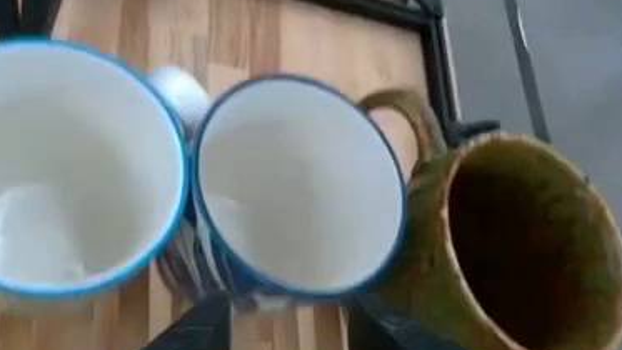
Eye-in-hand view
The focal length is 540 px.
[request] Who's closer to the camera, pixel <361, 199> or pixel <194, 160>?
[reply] pixel <194, 160>
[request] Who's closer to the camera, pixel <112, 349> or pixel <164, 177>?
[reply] pixel <164, 177>
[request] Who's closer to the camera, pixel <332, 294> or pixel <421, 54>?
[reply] pixel <332, 294>
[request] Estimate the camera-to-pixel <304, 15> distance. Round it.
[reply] about 61 cm
